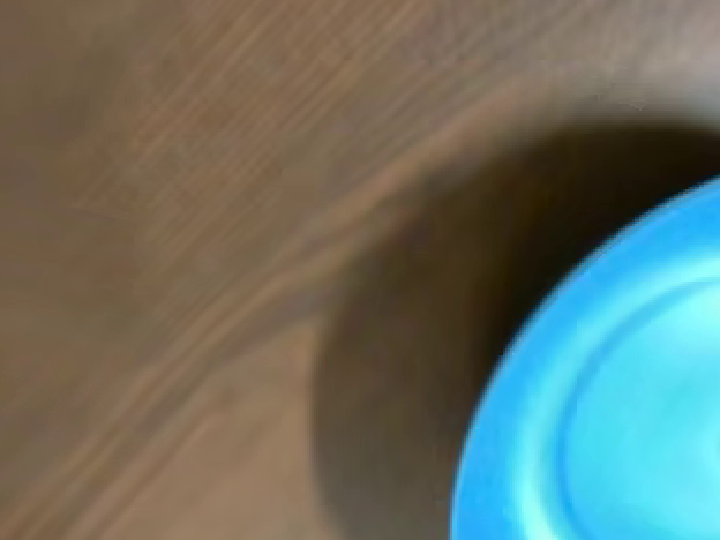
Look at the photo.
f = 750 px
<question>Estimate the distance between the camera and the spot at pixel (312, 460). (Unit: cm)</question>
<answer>It's 24.0 centimetres away.</answer>
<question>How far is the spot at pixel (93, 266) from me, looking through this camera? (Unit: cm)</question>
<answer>Depth: 22.5 centimetres.</answer>
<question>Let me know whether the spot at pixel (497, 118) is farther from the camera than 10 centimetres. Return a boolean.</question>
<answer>True</answer>
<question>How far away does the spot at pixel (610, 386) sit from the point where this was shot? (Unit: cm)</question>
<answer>23.2 centimetres or so.</answer>
